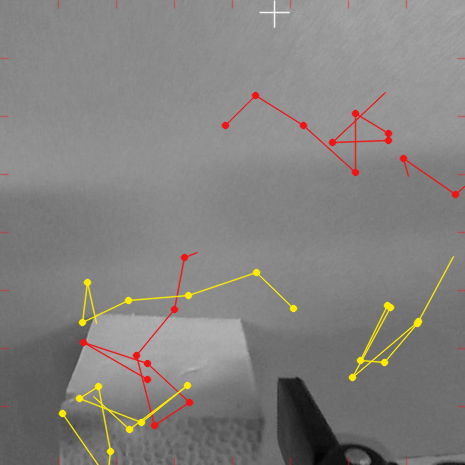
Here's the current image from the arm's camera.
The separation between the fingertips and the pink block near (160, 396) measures 2.0cm.
